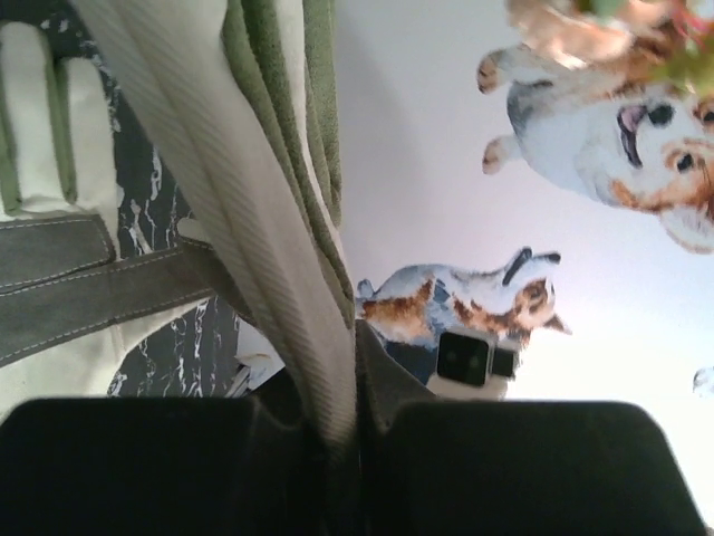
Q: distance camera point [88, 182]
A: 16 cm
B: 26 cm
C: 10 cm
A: B
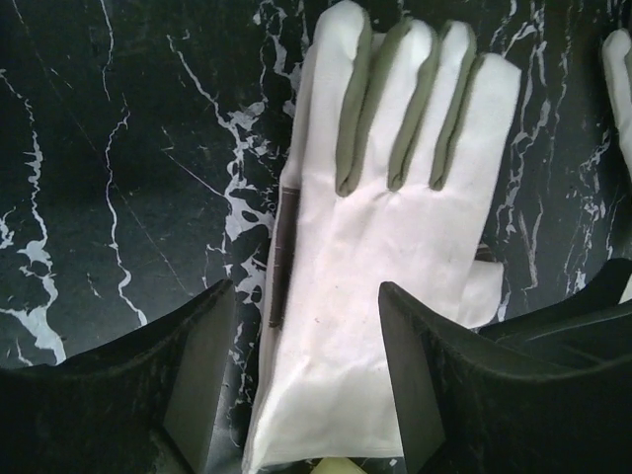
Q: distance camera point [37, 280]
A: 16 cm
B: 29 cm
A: A
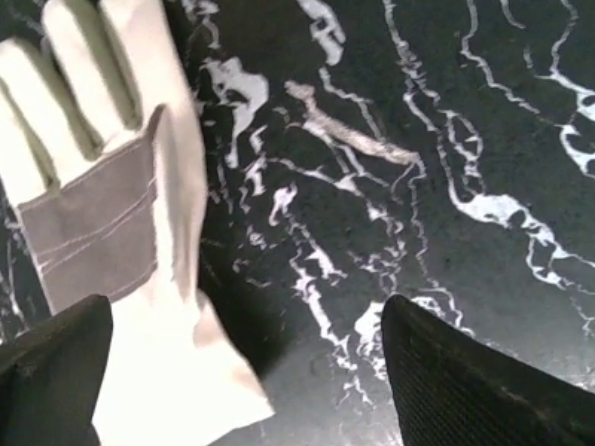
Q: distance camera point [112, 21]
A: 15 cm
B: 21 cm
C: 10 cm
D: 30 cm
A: D
